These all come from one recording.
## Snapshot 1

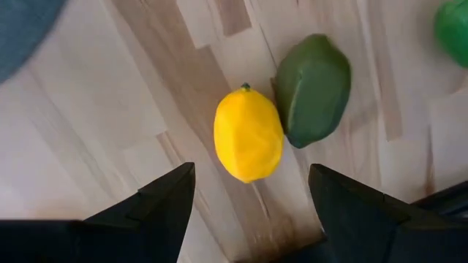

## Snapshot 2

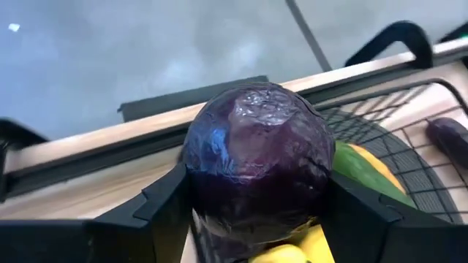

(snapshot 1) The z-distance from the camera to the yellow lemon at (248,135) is 15.2 centimeters.
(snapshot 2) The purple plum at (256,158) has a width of 5.6 centimeters.
